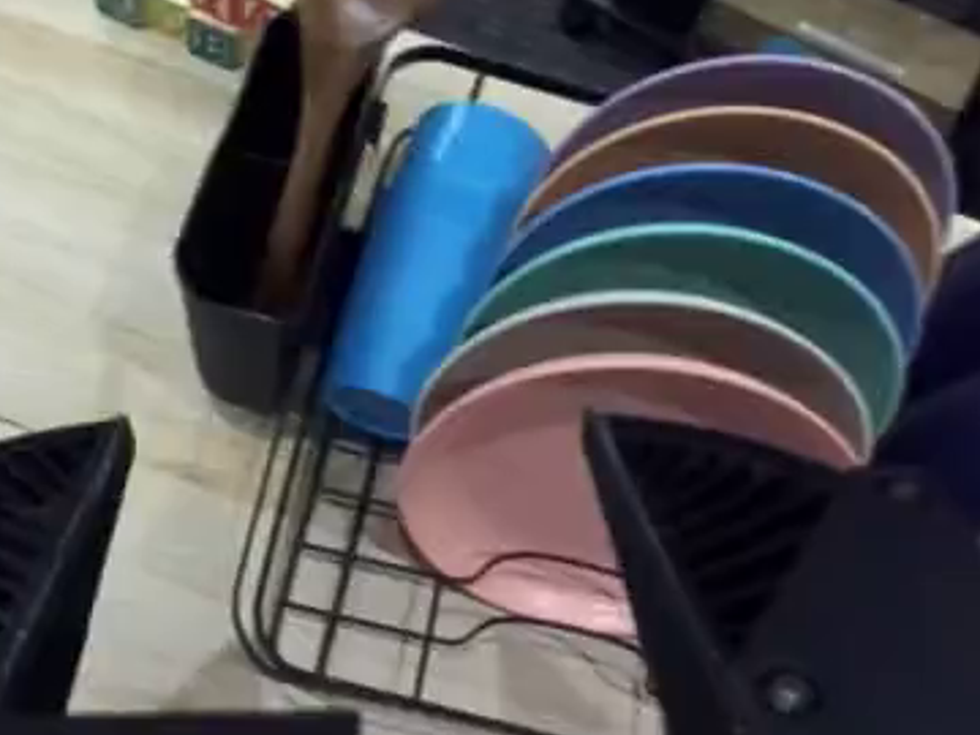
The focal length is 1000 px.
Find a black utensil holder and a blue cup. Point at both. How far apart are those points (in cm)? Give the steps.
Black utensil holder: at (251, 341), depth ≈ 37.8 cm
Blue cup: at (450, 202), depth ≈ 44.4 cm
Gap in the image plane ≈ 10.3 cm
Depth gap = 44.4 - 37.8 = 6.6 cm
Total distance = √(gap in the image plane² + depth gap²) = √(10.3² + 6.6²) = 12.2 cm
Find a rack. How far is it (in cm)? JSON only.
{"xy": [366, 630], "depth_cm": 44.4}
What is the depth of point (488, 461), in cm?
40.3
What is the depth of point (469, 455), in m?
0.40
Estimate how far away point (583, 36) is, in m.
1.85
